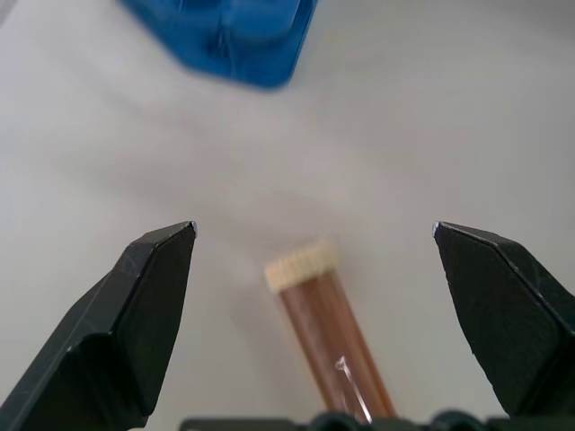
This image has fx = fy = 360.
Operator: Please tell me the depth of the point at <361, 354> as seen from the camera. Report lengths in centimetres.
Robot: Around 15.5 cm.
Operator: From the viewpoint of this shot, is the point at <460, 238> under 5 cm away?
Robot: No.
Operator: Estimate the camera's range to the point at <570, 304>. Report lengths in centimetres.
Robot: Around 6.2 cm.
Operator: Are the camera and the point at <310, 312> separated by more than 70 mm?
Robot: Yes.
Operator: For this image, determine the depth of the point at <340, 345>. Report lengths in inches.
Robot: Around 6.1 in.
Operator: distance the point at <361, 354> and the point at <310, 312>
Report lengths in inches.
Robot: Around 1.1 in.
